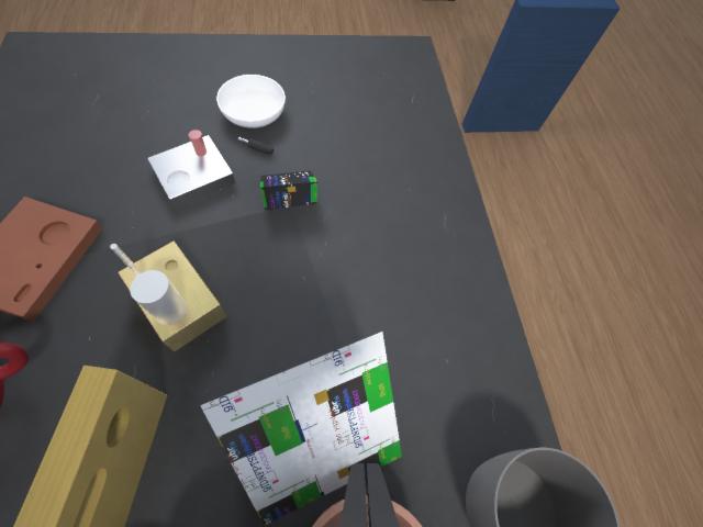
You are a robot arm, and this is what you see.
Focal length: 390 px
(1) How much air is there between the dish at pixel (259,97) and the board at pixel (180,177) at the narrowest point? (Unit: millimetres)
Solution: 32
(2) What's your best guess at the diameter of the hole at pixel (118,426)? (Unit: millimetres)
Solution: 24
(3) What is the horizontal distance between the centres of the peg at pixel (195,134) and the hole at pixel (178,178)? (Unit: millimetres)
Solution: 41
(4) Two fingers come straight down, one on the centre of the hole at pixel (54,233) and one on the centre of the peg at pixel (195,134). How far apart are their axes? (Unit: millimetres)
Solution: 155
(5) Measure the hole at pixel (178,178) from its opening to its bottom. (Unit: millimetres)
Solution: 4
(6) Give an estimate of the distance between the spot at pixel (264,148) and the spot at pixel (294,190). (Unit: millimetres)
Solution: 81
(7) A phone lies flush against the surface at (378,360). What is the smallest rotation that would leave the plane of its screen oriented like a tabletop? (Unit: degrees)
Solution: 56
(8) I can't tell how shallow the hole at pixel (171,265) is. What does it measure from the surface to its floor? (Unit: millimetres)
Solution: 3
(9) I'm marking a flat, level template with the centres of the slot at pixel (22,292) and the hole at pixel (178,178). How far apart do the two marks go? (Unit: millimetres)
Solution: 165
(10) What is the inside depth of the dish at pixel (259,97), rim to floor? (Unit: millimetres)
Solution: 16
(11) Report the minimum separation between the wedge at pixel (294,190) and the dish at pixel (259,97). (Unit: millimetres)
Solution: 61
